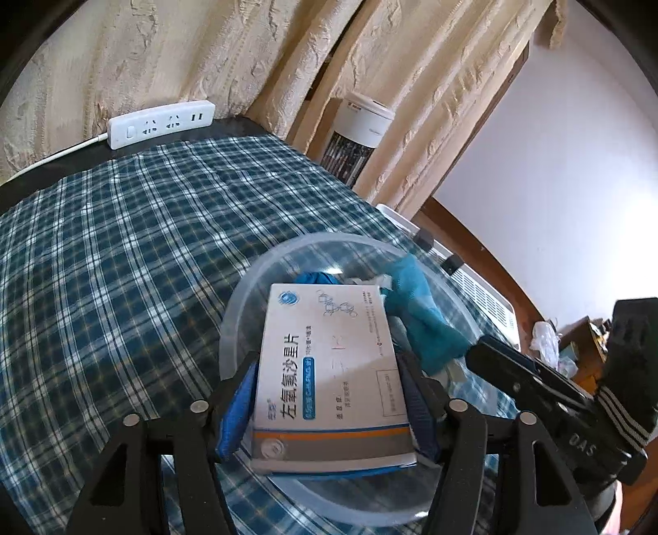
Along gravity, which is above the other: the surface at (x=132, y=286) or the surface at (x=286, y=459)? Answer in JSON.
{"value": "surface at (x=286, y=459)"}

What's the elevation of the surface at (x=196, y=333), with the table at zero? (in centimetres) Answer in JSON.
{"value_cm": 0.0}

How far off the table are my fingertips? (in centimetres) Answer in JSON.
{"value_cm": 4.3}

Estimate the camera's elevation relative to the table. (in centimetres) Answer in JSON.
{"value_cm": 15.7}

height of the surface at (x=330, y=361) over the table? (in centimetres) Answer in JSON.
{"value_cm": 6.1}

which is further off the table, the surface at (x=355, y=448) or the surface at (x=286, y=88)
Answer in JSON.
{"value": "surface at (x=286, y=88)"}

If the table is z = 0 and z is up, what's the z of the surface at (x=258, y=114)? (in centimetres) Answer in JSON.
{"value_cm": 1.9}

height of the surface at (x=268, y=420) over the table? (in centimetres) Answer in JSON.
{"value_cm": 5.5}

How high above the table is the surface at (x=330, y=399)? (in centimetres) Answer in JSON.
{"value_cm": 6.2}

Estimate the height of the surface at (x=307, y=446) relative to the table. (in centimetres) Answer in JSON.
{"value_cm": 6.1}

